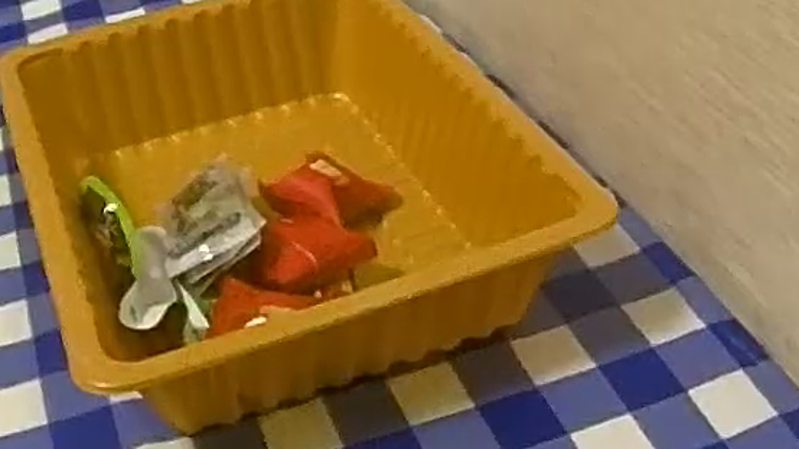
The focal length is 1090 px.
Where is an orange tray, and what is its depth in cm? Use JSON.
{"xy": [274, 77], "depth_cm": 59.7}
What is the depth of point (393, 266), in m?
0.48
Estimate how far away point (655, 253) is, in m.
0.47
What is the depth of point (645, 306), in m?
0.44
